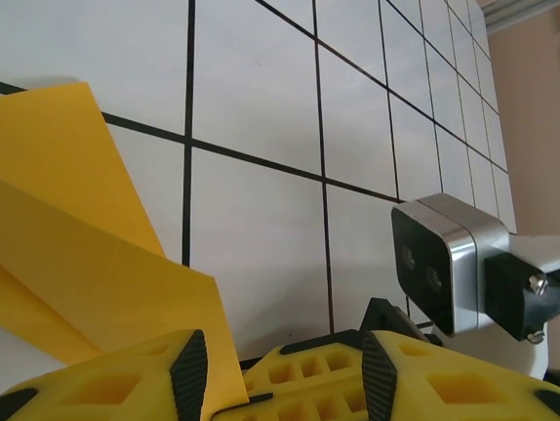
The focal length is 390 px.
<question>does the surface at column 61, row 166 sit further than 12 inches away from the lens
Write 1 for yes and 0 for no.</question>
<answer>0</answer>
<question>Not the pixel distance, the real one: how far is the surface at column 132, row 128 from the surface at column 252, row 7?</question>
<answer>4.5 inches.</answer>
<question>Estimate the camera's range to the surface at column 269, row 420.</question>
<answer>5.2 inches.</answer>
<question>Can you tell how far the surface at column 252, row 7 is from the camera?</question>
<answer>8.6 inches.</answer>
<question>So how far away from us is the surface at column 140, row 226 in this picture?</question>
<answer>5.9 inches.</answer>
